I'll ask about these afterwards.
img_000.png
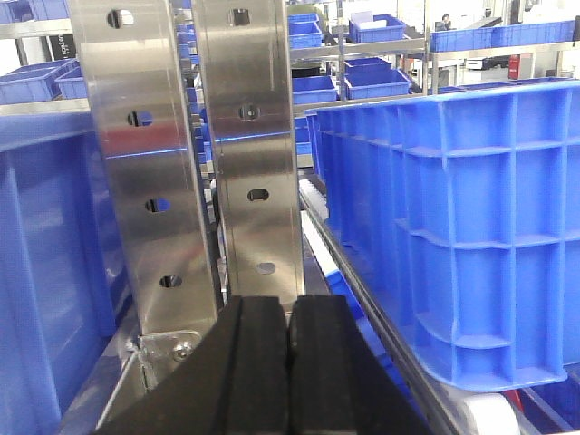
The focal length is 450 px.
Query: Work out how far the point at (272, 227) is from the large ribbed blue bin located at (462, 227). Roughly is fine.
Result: 11 centimetres
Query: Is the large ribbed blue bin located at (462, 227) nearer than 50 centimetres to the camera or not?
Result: yes
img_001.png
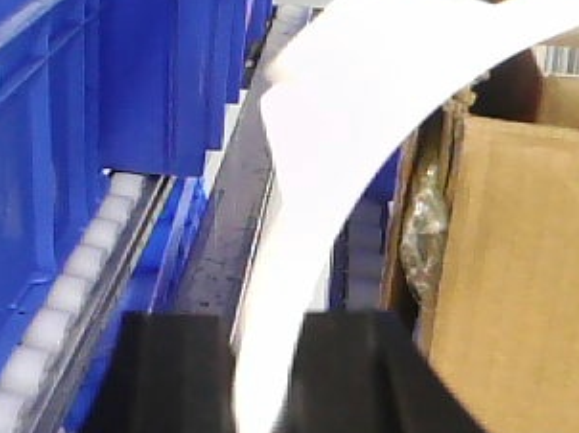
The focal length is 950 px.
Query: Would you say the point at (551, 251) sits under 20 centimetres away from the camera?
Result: no
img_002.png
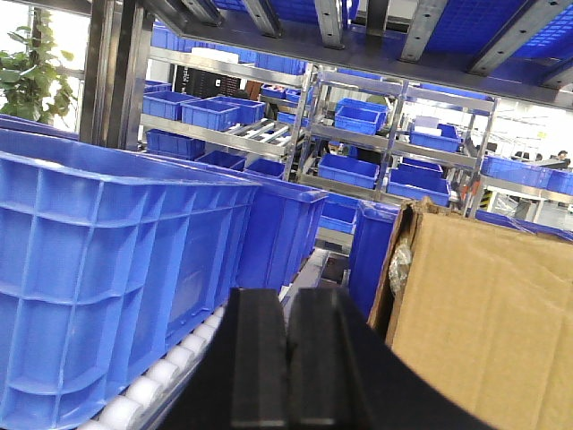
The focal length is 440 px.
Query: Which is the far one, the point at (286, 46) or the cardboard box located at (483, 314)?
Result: the point at (286, 46)
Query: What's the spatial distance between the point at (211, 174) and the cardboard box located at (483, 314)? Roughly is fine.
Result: 43 centimetres
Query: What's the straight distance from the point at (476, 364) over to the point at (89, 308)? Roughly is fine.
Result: 26 centimetres
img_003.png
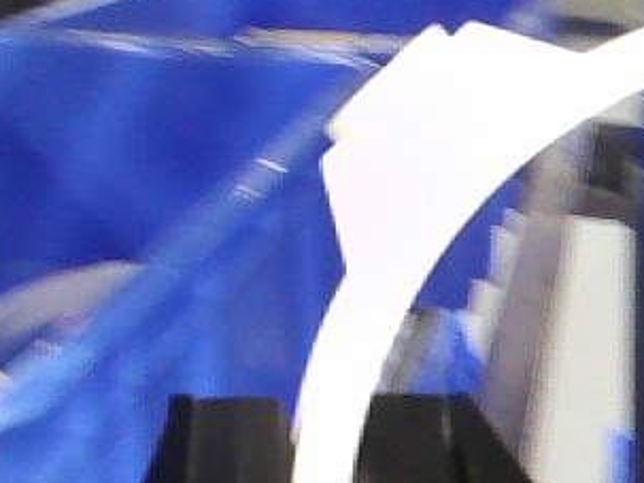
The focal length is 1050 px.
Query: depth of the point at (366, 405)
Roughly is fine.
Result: 10 centimetres
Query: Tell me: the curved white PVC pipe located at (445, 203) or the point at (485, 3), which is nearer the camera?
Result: the curved white PVC pipe located at (445, 203)
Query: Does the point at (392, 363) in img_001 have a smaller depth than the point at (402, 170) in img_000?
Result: yes
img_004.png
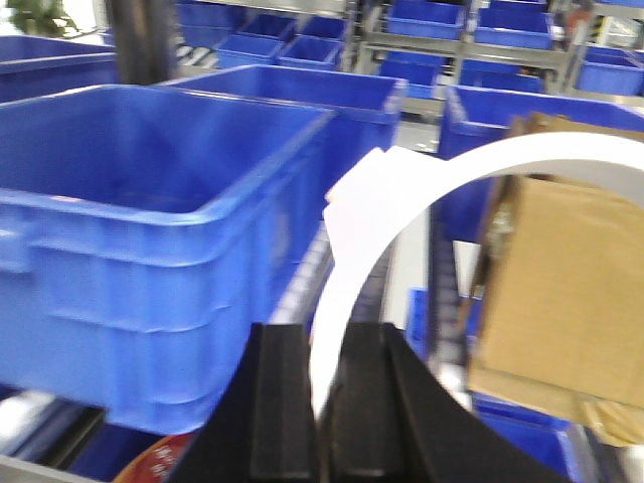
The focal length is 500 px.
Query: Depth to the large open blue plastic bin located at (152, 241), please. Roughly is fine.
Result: 28 centimetres
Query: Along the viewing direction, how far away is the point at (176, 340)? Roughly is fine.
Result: 31 centimetres
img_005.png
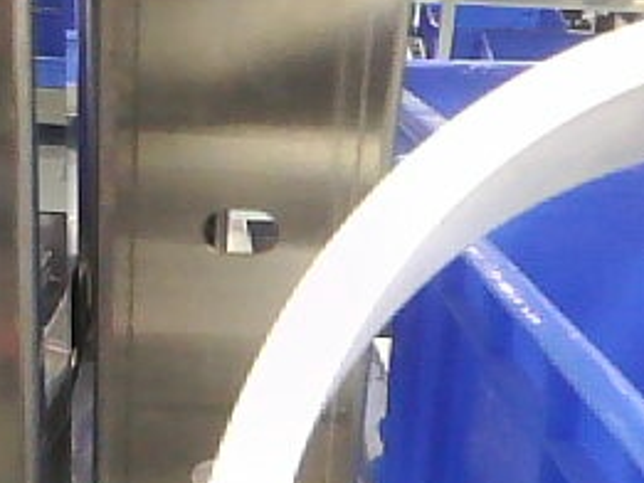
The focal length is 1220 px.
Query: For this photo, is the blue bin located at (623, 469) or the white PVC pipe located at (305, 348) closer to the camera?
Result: the white PVC pipe
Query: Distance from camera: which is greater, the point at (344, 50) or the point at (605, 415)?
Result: the point at (605, 415)
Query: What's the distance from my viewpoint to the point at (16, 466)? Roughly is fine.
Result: 21 centimetres
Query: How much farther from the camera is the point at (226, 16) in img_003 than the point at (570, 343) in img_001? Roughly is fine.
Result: 68 centimetres
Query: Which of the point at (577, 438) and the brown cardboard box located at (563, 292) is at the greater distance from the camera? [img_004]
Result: the point at (577, 438)
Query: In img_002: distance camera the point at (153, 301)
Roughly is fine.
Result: 36 centimetres
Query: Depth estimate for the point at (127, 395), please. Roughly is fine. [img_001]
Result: 9 centimetres
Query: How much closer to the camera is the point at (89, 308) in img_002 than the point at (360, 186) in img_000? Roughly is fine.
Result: 13 centimetres
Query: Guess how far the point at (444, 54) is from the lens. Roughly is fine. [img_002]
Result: 91 centimetres
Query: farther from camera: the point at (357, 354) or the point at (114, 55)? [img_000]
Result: the point at (114, 55)
